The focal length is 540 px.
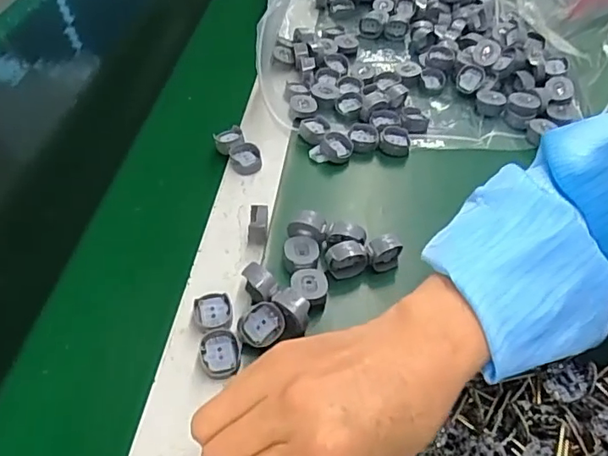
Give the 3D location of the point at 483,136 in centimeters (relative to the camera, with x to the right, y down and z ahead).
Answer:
(16.8, -8.6, 50.2)

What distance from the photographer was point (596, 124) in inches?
14.43

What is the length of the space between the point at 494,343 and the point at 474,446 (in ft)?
0.198

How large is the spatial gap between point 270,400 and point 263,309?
11.1 centimetres

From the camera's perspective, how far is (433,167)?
489 millimetres

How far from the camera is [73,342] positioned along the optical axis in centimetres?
36.4

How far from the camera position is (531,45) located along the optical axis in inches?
22.96

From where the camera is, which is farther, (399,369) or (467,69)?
(467,69)

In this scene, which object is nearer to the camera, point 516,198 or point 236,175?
point 516,198

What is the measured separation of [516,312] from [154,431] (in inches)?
8.40

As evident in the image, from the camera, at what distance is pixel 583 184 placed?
1.067 feet

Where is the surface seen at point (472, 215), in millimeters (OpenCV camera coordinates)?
(106, -8, 341)

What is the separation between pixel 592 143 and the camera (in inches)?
13.87

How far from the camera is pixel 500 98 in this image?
20.65 inches

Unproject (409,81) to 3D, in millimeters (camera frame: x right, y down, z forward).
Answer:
(108, -151, 547)

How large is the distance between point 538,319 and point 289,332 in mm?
152

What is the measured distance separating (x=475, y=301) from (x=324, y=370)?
0.296ft

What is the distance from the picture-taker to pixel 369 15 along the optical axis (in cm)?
61.3

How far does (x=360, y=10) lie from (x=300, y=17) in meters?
0.077

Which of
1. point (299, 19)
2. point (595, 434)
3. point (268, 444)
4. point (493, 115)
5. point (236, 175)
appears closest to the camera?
point (268, 444)

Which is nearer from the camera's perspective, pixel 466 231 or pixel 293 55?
pixel 466 231

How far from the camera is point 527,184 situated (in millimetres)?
335

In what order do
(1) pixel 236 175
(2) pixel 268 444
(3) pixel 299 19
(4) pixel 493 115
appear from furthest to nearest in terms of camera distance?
(3) pixel 299 19, (4) pixel 493 115, (1) pixel 236 175, (2) pixel 268 444
